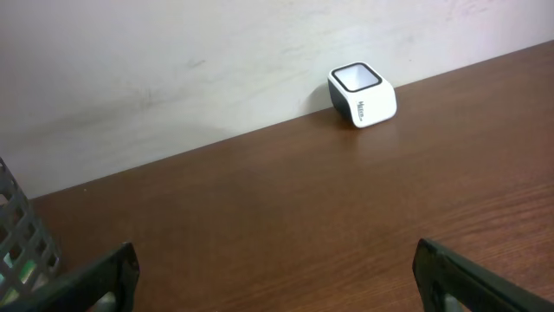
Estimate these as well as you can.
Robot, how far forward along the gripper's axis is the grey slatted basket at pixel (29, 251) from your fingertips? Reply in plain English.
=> Close to 13.5 centimeters.
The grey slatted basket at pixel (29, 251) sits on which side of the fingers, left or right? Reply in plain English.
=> My answer: left.
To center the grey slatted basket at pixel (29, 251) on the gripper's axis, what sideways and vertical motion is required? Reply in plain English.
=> It's 24.6 centimeters left and 13.4 centimeters down in the gripper's frame.
